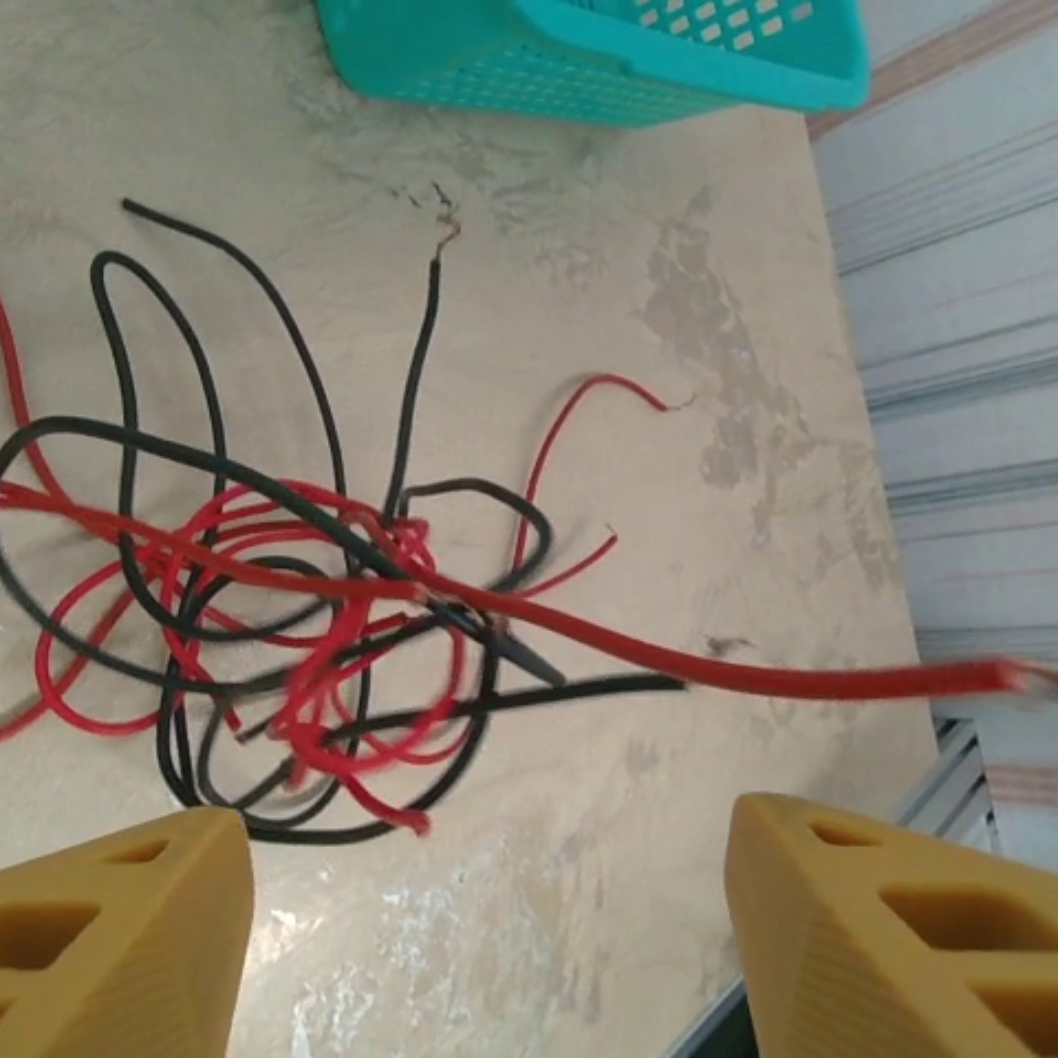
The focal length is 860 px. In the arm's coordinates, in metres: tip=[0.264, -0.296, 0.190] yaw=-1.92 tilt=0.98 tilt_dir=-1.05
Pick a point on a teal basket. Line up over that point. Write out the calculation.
Teal basket: at (706, 71)
Going straight down, the gripper lands at: (11, 769)
Offset right in the picture ~ 0.158 m
Offset up in the picture ~ 0.228 m
Picture right, in the arm's axes = (cos(yaw), sin(yaw)) = (cos(-1.92), sin(-1.92)) = (-0.342, -0.940)
Picture up, in the arm's axes = (-sin(yaw), cos(yaw)) = (0.940, -0.342)
Move = offset right * picture right + offset up * picture up = 0.158 * (-0.342, -0.940) + 0.228 * (0.940, -0.342) = (0.160, -0.226) m
Target = tip + move = (0.264, -0.296) + (0.160, -0.226) = (0.424, -0.522) m
Distance to move = sqrt(0.160**2 + (-0.226)**2) = 0.277 m
Lined up before moving (within 0.02 m)? 0.277 >= 0.02, so no
